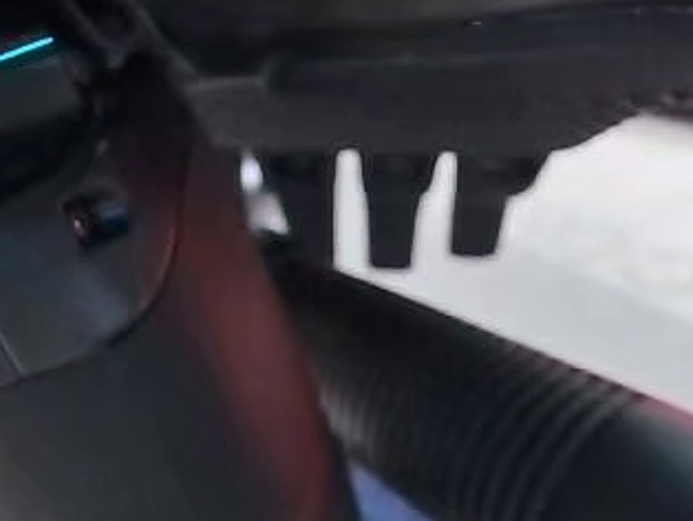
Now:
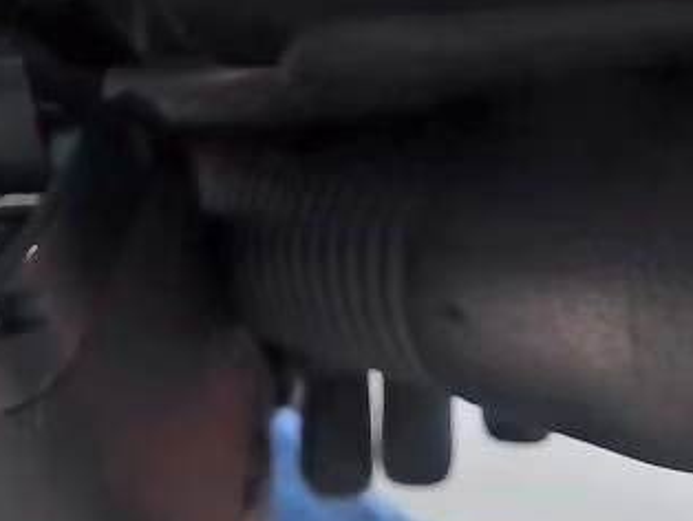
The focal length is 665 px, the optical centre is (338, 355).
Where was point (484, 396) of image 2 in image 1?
on the gripper
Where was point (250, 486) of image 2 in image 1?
on the gripper
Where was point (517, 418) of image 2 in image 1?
on the gripper
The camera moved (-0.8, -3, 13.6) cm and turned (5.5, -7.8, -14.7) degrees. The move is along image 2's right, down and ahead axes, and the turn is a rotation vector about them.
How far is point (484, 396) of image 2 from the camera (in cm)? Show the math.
In image 1: it moves with the camera, so can't triangulate
Estimated depth ≈ 6.2 cm
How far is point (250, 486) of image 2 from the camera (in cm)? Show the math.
In image 1: it moves with the camera, so can't triangulate
Estimated depth ≈ 8.1 cm
